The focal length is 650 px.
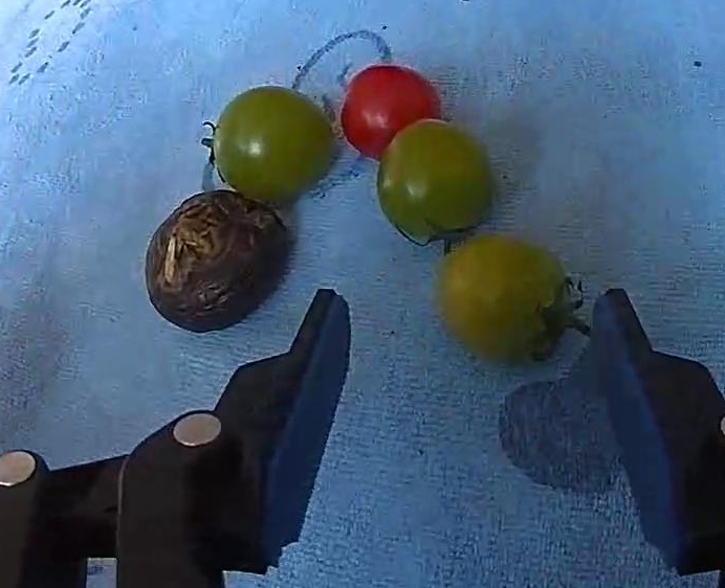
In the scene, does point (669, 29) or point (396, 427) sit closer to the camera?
point (396, 427)

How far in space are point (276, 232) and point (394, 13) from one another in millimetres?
107

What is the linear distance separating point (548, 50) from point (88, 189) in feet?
0.563

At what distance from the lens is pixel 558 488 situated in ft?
0.423

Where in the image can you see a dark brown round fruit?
(214,258)

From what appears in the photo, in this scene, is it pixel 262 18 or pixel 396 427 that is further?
pixel 262 18

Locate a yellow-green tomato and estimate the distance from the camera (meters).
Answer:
(502, 295), 0.129 meters

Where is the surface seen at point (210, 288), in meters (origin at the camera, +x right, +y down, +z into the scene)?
(-0.039, 0.000, 0.162)

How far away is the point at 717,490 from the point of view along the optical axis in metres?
0.070

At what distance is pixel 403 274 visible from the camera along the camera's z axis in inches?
6.57

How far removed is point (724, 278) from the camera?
13.6 cm

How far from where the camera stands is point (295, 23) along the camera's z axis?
9.35 inches

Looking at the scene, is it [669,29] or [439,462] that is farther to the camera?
[669,29]

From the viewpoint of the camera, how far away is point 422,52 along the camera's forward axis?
0.678 feet

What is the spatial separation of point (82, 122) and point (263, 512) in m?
0.218

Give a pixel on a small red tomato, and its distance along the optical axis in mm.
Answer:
(387, 107), 171 mm

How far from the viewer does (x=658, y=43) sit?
17.5 cm

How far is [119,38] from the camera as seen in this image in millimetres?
272

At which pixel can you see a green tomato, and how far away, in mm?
(434, 180), 151 mm

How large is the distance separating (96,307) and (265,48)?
4.63 inches

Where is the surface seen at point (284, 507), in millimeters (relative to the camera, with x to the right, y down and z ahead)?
(-11, 30, 86)
